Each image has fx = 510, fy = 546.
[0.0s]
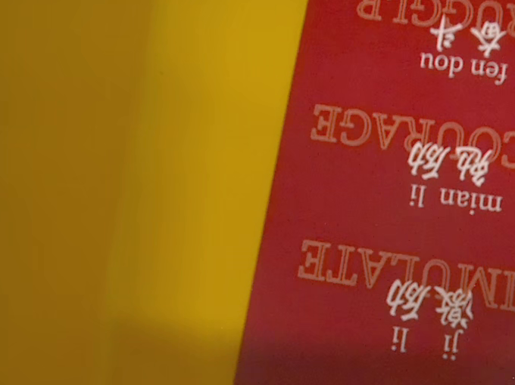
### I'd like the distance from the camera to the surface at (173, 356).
0.135m

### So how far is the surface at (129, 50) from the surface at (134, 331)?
0.065m

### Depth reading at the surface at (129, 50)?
0.146m

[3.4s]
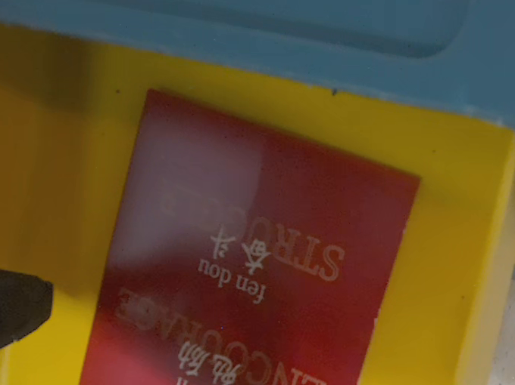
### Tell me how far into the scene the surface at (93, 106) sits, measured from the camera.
0.201m

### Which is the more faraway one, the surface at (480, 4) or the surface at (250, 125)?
the surface at (250, 125)

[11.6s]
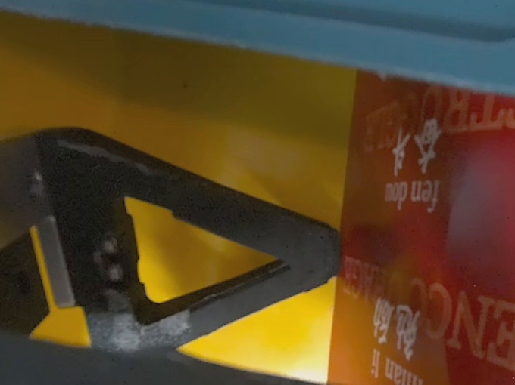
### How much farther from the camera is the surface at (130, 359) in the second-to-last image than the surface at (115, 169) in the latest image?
0.035m

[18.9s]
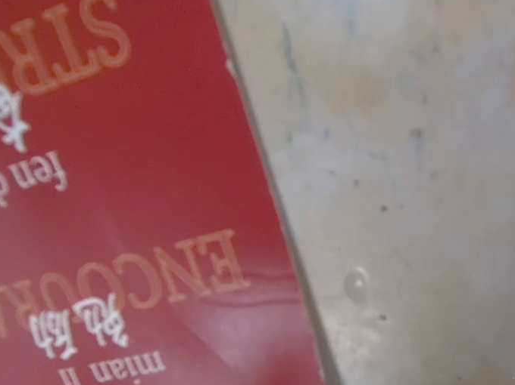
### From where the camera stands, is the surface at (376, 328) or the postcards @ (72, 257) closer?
the surface at (376, 328)

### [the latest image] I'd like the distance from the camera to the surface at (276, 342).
0.090m

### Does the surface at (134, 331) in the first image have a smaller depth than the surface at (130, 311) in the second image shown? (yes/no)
yes

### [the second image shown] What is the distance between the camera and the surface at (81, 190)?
0.200m

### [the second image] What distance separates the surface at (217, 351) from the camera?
0.162m

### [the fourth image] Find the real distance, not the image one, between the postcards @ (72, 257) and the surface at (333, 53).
0.059m

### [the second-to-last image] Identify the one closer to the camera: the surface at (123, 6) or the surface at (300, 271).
the surface at (123, 6)

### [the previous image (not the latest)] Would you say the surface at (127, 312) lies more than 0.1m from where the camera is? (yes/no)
yes

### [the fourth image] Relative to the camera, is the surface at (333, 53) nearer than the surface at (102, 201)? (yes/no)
yes

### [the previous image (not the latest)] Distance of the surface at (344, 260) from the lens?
0.151m

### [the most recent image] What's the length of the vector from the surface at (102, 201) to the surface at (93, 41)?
0.024m

